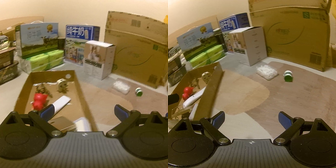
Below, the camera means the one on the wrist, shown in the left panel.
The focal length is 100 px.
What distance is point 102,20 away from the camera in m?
1.000

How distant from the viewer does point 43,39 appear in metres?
0.512

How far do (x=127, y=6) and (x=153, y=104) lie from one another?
1054 millimetres

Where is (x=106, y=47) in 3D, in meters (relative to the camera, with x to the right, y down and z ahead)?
(0.106, -0.168, 0.422)

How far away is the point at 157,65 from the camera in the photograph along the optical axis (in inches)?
16.40

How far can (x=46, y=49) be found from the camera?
0.562 metres

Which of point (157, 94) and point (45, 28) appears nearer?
point (157, 94)

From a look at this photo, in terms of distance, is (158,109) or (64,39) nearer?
(158,109)

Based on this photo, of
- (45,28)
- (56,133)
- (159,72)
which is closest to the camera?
(56,133)

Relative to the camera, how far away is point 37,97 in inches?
11.75

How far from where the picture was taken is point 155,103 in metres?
0.367

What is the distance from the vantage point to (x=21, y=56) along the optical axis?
0.446 metres

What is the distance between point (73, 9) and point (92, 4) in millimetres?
312

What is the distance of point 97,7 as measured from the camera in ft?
3.077

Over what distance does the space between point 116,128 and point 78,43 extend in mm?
606

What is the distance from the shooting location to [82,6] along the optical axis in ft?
3.381

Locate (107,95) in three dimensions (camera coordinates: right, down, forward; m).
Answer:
(0.101, 0.051, 0.406)

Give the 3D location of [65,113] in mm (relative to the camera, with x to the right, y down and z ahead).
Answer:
(-61, 98, 305)

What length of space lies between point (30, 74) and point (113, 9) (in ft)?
3.685

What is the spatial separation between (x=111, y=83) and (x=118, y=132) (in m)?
0.453

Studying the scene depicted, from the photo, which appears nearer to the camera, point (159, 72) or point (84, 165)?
point (84, 165)

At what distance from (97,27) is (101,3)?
775mm

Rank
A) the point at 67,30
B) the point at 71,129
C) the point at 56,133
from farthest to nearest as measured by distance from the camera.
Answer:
the point at 67,30 > the point at 71,129 > the point at 56,133
